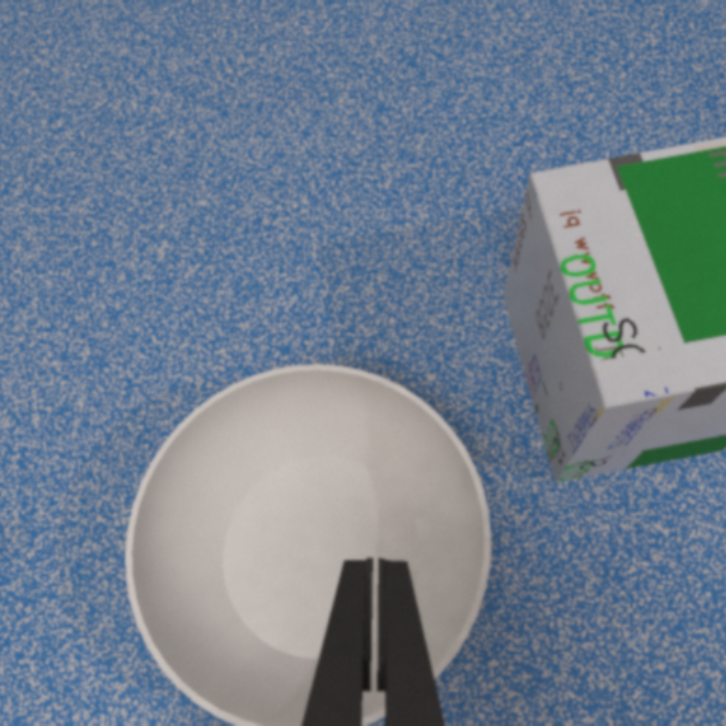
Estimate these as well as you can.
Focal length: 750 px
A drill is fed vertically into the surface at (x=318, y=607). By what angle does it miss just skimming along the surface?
90°.
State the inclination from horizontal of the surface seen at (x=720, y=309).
0°.
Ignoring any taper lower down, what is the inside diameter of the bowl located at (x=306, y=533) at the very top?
5.4 inches.
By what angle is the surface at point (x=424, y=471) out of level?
51°.
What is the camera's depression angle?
67°.
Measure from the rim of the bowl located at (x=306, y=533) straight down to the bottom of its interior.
1.8 inches.
